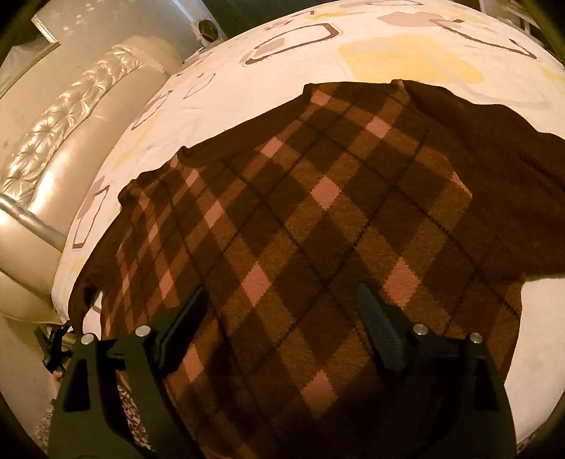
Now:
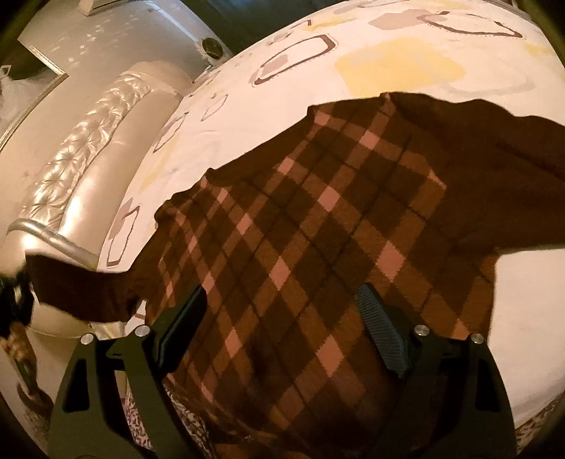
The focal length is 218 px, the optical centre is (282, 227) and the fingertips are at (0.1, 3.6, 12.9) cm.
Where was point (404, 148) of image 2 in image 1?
[421, 143]
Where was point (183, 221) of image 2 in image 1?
[147, 205]
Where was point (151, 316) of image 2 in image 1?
[107, 311]
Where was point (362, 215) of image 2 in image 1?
[368, 219]
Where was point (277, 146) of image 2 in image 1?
[264, 125]
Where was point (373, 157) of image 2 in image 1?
[382, 148]
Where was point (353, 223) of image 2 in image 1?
[354, 228]
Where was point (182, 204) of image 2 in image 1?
[148, 185]
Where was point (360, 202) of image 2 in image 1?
[365, 201]
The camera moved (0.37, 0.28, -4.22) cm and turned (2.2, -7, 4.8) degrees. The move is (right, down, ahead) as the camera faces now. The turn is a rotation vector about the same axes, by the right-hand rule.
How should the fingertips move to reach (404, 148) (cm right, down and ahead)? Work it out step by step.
Same point in image 1: (421, 143)
Lens distortion: too large to triangulate
Depth by eye ≈ 15.4 cm
Right of the camera ≈ 10.3 cm
Down from the camera ≈ -6.7 cm
From the fingertips = (right, down, depth) − fingertips = (10.3, -6.7, 15.4) − (0.1, 3.6, 12.9) = (10.2, -10.3, 2.5) cm
Would the fingertips close on that exact spot? no
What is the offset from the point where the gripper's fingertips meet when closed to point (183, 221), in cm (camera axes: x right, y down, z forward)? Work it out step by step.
Same point in image 1: (147, 205)
Lens distortion: too large to triangulate
Depth by eye ≈ 30.7 cm
Right of the camera ≈ -15.0 cm
Down from the camera ≈ -0.9 cm
From the fingertips = (right, down, depth) − fingertips = (-15.0, -0.9, 30.7) − (0.1, 3.6, 12.9) = (-15.1, -4.5, 17.8) cm
Would the fingertips close on that exact spot? no
